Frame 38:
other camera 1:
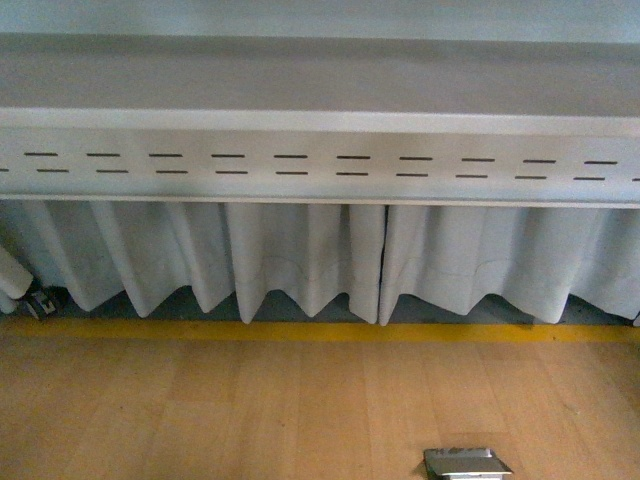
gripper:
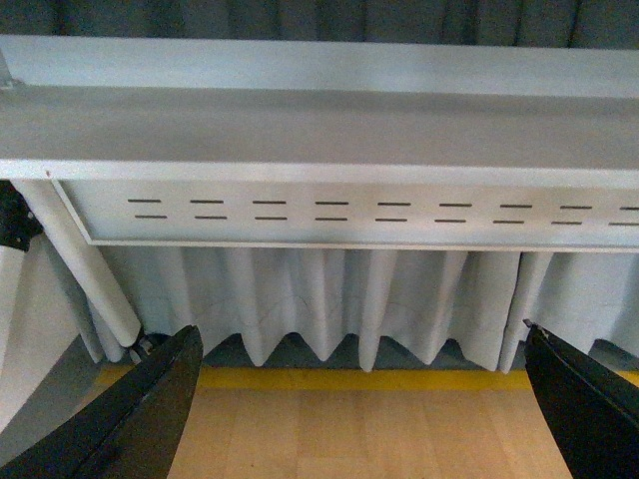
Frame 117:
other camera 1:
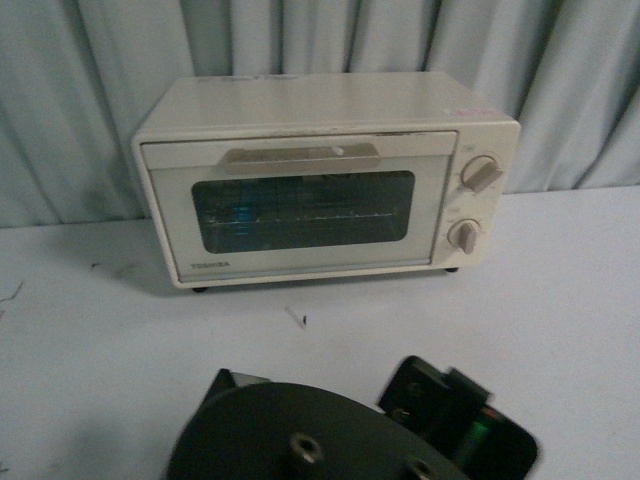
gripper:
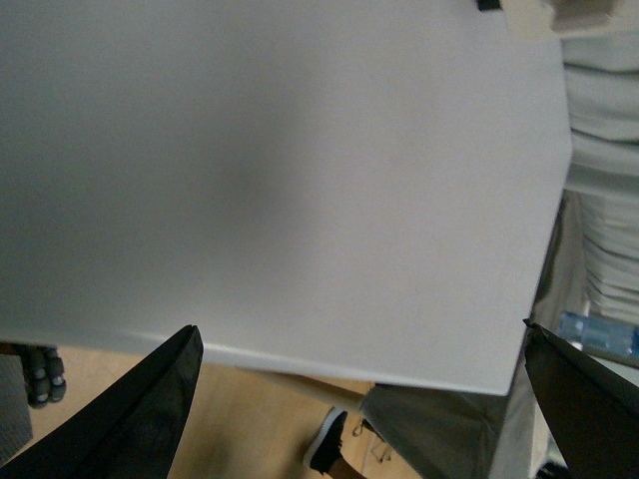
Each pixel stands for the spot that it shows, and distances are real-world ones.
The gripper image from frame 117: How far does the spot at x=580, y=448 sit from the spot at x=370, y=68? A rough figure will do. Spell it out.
Twenty-one centimetres.
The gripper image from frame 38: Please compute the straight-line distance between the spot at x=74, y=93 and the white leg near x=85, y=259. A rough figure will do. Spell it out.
Twenty-four centimetres.
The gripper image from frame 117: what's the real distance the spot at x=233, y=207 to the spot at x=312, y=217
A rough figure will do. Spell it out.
Five centimetres.
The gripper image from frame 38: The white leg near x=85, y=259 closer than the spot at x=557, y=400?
No.
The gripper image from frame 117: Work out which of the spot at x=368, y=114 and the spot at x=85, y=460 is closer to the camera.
The spot at x=85, y=460.
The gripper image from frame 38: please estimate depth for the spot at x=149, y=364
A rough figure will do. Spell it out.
Eight centimetres.
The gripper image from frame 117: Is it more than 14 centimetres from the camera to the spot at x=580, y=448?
No.
